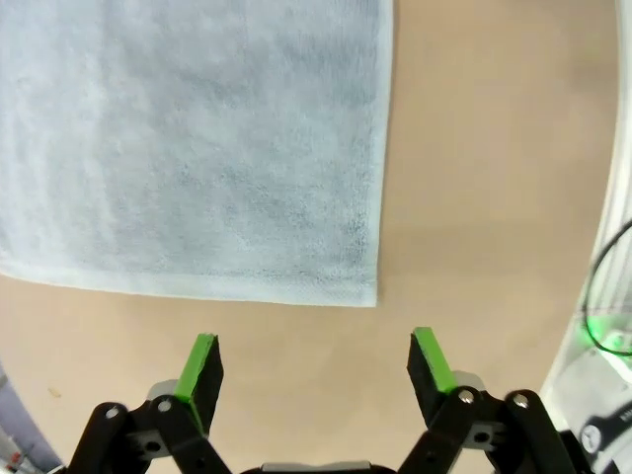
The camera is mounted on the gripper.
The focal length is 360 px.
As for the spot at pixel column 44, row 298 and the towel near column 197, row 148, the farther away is the spot at pixel column 44, row 298.
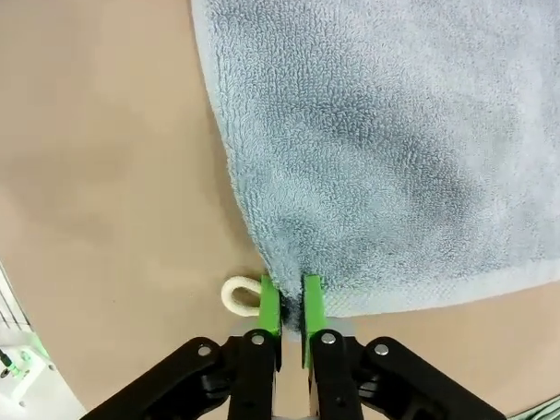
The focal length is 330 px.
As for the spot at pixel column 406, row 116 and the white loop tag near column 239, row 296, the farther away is the white loop tag near column 239, row 296.
